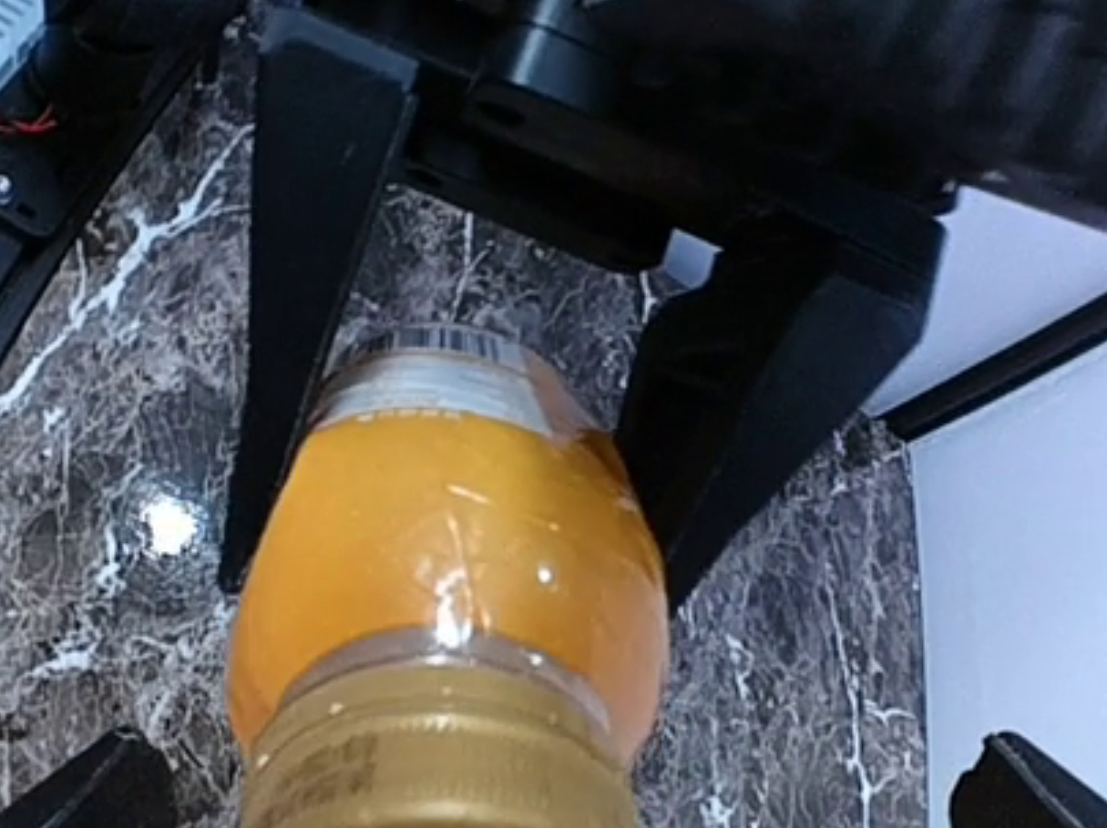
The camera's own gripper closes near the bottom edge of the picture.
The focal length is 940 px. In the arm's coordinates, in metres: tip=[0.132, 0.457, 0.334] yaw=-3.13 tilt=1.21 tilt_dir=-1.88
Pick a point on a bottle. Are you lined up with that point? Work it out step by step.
Bottle: pixel (455, 629)
Where the gripper would land, going straight down: (568, 800)
Gap right in the image ≈ -0.018 m
Gap up in the image ≈ 0.015 m
Image right, in the arm's axes = (cos(yaw), sin(yaw)) = (cos(-3.13), sin(-3.13)) = (-1.000, -0.012)
Image up, in the arm's axes = (-sin(yaw), cos(yaw)) = (0.012, -1.000)
Move = gap right · image right + gap up · image up = -0.018 · (-1.000, -0.012) + 0.015 · (0.012, -1.000) = (0.018, -0.015) m
Target = tip + move = (0.132, 0.457) + (0.018, -0.015) = (0.150, 0.442) m
Distance to move = √(0.018² + (-0.015)²) = 0.023 m
Lined up (within 0.02 m)? 0.023 ≥ 0.02, so no
